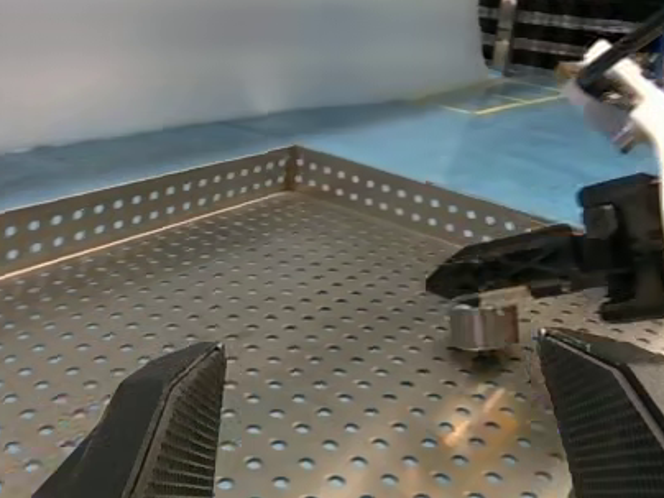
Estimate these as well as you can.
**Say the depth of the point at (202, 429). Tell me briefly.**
Somewhere near 0.090 m.

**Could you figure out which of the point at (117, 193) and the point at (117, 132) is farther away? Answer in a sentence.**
That would be the point at (117, 132).

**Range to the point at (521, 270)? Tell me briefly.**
0.307 m.

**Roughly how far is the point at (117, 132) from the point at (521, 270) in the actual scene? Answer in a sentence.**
I'd say 0.462 m.

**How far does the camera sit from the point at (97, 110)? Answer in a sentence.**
It's roughly 0.616 m from the lens.

